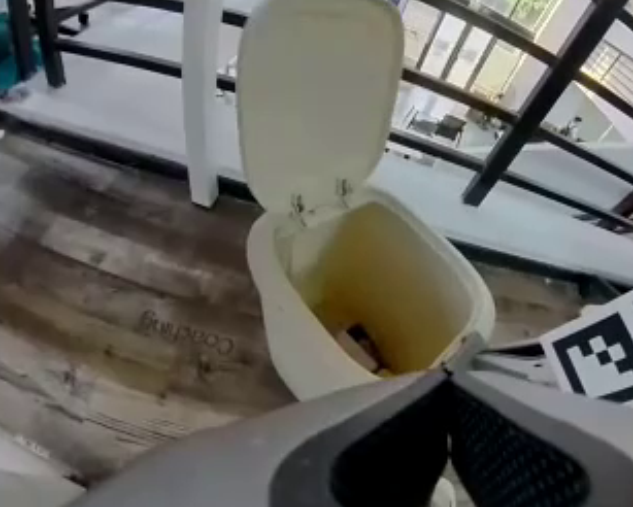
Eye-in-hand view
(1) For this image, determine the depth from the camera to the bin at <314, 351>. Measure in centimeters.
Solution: 29.7
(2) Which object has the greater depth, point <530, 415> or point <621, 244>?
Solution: point <621, 244>
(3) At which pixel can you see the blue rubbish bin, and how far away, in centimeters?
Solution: not visible
